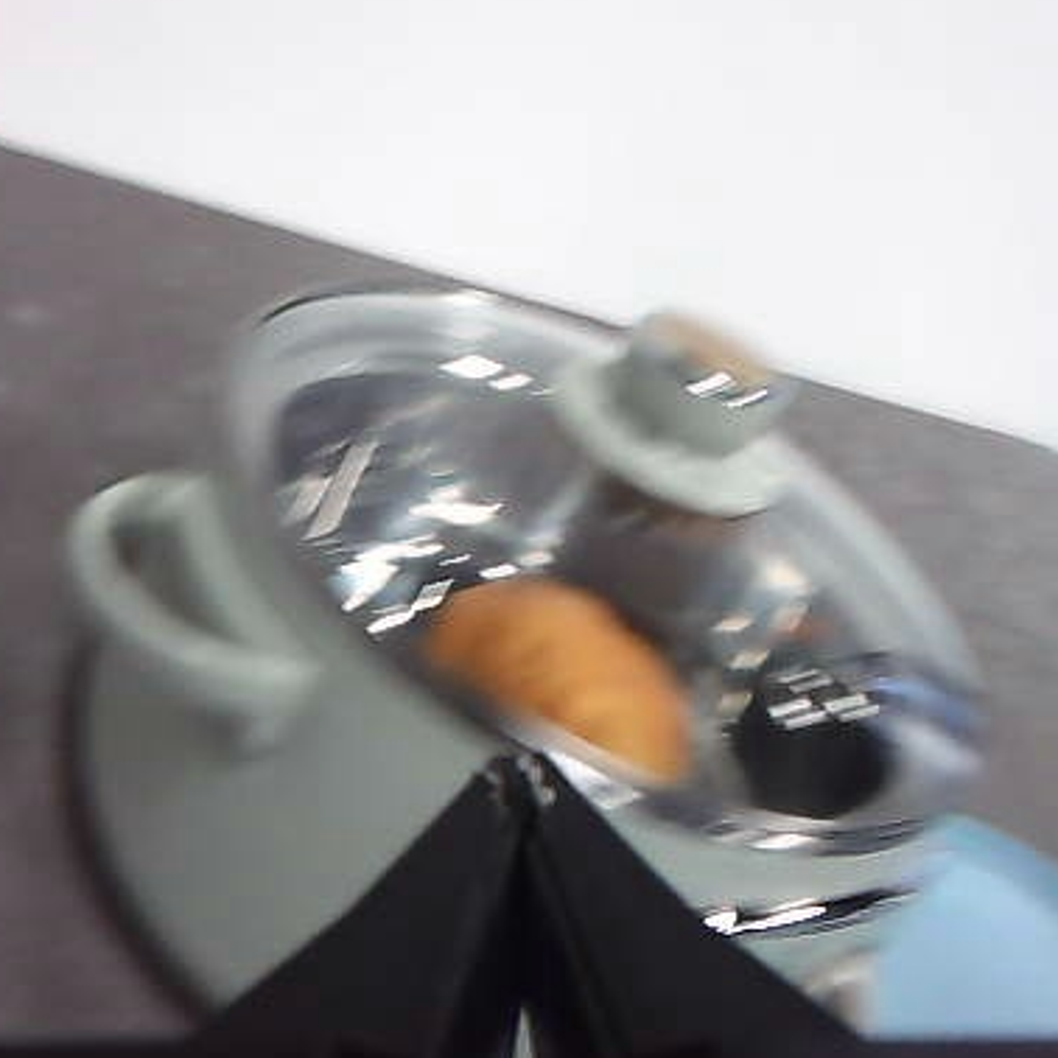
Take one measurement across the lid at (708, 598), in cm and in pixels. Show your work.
Real span ≈ 23.6 cm
Edge pixels: (273, 317), (971, 768)
Span in the image = √((971 − 273)² + (768 − 317)²) = 831 px
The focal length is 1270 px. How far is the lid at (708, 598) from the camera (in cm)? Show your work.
Distance from the camera = focal length × real span / span in the image = 1270 × 23.6 / 831 = 36.1 cm
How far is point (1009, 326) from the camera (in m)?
1.084
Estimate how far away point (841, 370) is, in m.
1.062
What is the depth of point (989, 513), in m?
0.972
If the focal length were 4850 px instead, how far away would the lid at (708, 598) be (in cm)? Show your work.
Distance from the camera = focal length × real span / span in the image = 4850 × 23.6 / 831 = 137.7 cm
